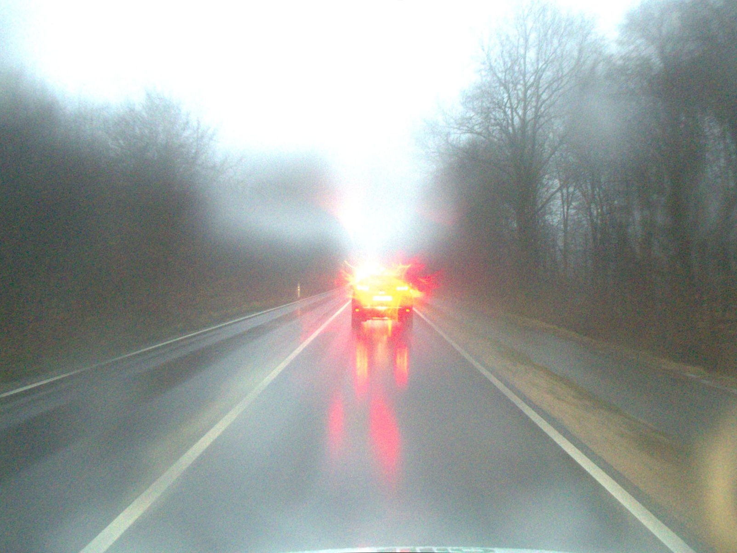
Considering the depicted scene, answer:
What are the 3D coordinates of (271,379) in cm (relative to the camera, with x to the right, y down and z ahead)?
(-139, 141, 1079)

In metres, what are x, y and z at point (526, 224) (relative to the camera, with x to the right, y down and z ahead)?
(9.32, -2.94, 43.63)

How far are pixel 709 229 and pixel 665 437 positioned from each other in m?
13.9

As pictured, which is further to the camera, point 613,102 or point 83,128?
point 83,128

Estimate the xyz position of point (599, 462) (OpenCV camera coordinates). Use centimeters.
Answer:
(197, 151, 629)

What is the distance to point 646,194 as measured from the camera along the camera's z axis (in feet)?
77.9

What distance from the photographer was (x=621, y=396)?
9800 mm

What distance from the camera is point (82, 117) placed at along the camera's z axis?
34432 millimetres

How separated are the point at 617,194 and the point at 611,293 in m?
3.53

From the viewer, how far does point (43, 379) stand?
37.8 ft

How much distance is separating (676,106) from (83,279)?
2105cm

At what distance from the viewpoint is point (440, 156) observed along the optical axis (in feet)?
134

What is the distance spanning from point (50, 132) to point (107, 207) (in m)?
3.27

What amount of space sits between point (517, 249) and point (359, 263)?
2586 centimetres

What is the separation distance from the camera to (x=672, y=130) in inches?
844

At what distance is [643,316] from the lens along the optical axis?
2275cm

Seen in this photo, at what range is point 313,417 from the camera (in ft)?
26.0

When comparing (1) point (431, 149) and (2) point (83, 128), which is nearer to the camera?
(2) point (83, 128)

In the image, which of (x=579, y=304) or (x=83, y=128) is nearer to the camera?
(x=579, y=304)

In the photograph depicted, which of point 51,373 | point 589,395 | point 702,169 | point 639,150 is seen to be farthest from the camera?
point 639,150

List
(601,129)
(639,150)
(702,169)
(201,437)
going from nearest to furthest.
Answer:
(201,437)
(702,169)
(639,150)
(601,129)

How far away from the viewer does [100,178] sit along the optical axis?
89.7 feet

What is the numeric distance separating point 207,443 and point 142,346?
1142cm
